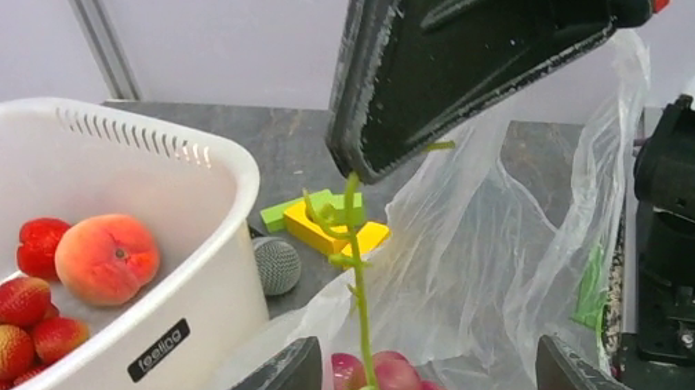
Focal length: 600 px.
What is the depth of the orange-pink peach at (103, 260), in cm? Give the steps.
Real span ≈ 7.8 cm
Endpoints: (70, 291), (142, 225)
Span in pixels = √((142 - 70)² + (291 - 225)²) = 98 px
Distance = focal length × real span / span in pixels = 600 × 7.8 / 98 = 47.8 cm
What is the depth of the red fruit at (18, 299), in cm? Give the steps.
Real span ≈ 3.6 cm
Endpoints: (12, 279), (28, 326)
Span in pixels = √((28 - 12)² + (326 - 279)²) = 50 px
Distance = focal length × real span / span in pixels = 600 × 3.6 / 50 = 43.2 cm
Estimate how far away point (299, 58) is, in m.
0.796
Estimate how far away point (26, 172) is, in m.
0.540
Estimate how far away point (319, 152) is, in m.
0.712
